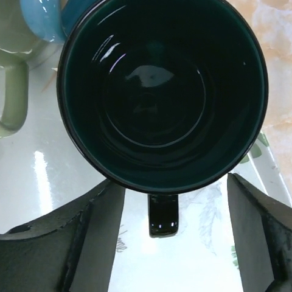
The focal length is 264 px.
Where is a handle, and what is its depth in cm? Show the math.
Position in the image: (163, 218)
Edges: (148, 215), (178, 215)
Span in pixels = 178 - 148 = 30 px
Actual span ~ 1.5 cm
Depth = focal length * actual span / span in pixels = 264 * 1.5 / 30 = 13.2 cm
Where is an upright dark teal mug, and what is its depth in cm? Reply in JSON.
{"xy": [162, 91], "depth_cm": 14.2}
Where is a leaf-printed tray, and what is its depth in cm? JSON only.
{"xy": [4, 201], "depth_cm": 19.3}
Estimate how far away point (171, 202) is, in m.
0.132
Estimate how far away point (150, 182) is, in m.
0.112
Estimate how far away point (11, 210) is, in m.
0.195
